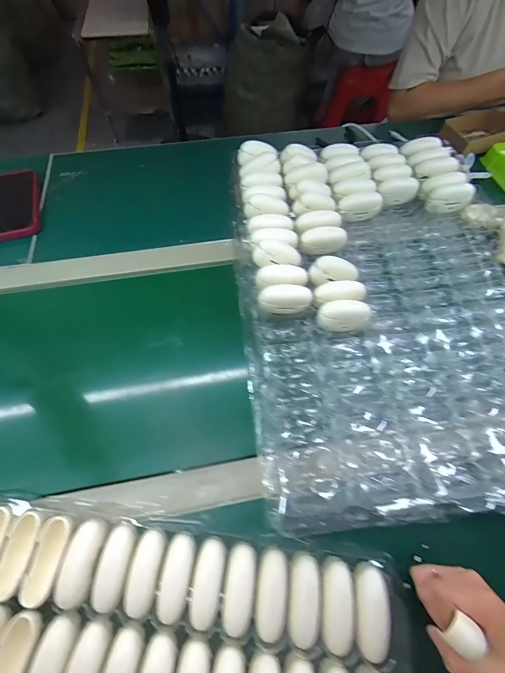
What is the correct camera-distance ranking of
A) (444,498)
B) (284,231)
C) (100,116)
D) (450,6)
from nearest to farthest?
(444,498) < (284,231) < (450,6) < (100,116)

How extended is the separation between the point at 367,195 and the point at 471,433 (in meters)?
0.363

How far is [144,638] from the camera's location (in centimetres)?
26.3

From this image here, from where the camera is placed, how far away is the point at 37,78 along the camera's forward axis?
1.821 m

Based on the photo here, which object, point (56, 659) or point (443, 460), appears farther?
point (443, 460)

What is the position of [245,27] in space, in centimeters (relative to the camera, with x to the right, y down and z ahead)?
(-3.7, -151.7, 143.9)

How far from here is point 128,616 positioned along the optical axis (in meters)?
0.269

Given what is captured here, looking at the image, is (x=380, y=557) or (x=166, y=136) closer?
(x=380, y=557)

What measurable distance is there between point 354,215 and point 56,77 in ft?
7.880

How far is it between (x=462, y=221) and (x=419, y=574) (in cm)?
51.8

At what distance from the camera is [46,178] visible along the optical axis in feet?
1.915

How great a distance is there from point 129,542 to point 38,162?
0.725 m

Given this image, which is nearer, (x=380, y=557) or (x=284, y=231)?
(x=380, y=557)

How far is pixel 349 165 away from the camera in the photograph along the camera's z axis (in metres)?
0.497

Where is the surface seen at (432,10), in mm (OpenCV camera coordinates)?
(374, -678, 610)

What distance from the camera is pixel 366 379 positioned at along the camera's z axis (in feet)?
1.224

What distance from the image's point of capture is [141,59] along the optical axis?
2068 mm

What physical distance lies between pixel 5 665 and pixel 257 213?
21.96 inches

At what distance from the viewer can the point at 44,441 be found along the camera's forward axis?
1.601 feet

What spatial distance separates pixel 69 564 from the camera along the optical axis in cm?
28.1

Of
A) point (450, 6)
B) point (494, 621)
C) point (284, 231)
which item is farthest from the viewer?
point (450, 6)

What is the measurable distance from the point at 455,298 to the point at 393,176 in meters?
0.235

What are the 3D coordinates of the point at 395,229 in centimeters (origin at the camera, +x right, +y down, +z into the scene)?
(24.2, -18.2, 49.8)
